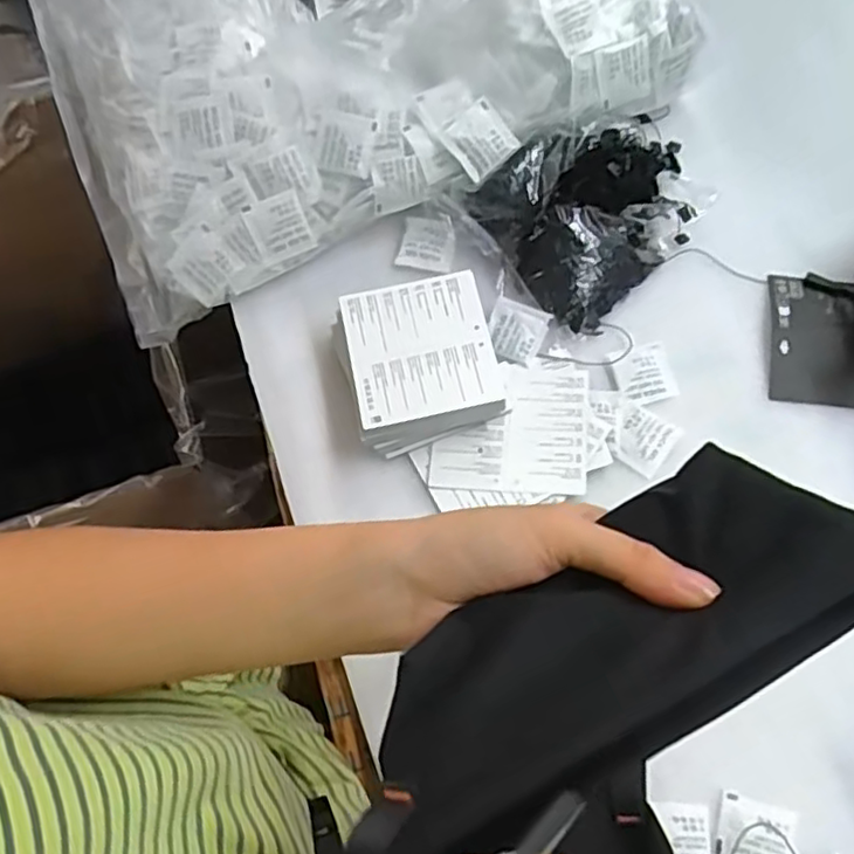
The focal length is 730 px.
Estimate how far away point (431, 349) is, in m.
0.455
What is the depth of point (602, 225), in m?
0.477
